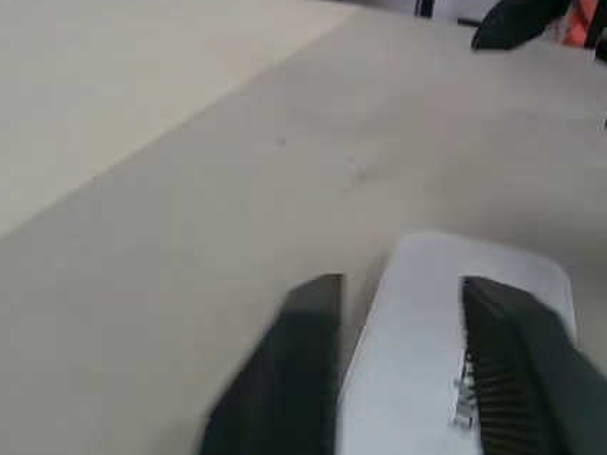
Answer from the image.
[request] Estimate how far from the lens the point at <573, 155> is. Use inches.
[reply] About 15.7 in
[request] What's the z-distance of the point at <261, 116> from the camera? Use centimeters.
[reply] About 42.8 cm
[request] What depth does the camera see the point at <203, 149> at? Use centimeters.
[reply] About 38.5 cm
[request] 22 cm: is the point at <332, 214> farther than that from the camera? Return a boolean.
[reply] True
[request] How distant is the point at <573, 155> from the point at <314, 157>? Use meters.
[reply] About 0.190 m
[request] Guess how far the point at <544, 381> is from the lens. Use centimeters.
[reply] About 6.2 cm
